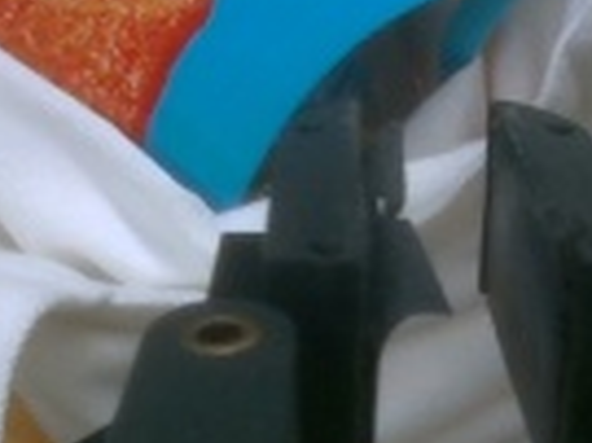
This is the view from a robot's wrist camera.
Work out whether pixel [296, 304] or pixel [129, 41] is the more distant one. pixel [129, 41]
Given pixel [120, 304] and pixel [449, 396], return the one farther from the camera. pixel [449, 396]
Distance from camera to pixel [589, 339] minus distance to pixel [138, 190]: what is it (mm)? approx. -88 millimetres
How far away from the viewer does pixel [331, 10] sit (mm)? approx. 186 millimetres
